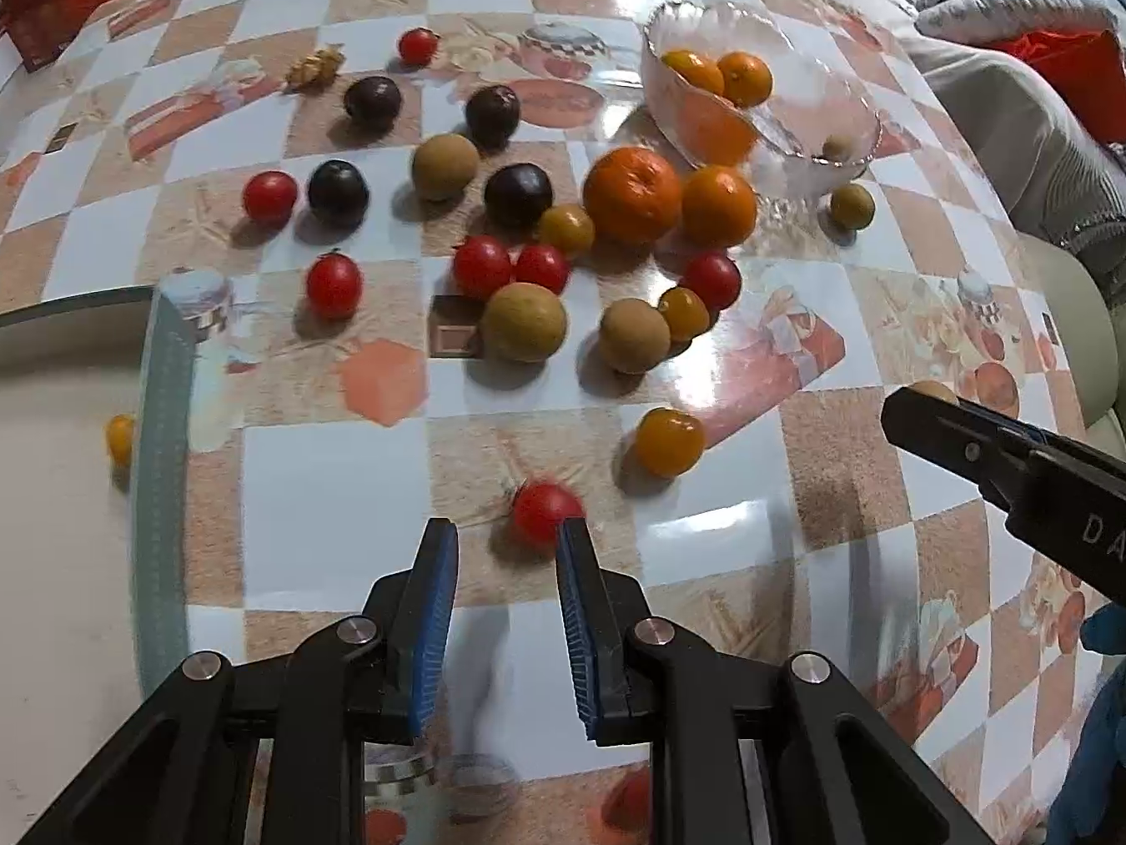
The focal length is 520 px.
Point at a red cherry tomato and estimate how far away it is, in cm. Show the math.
Pixel: (480, 265)
Endpoints: (456, 284), (505, 247)
Apparent span = sqrt((505 - 456)^2 + (284 - 247)^2) = 61 px
Physical span: about 2.1 cm
Distance from the camera = focal length * physical span / apparent span = 520 * 2.1 / 61 = 17.9 cm
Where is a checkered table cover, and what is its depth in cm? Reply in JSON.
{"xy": [804, 532], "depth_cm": 16.5}
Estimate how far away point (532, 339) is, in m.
0.161
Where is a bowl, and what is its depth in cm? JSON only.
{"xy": [814, 137], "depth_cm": 22.4}
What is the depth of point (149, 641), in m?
0.112
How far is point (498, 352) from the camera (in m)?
0.168
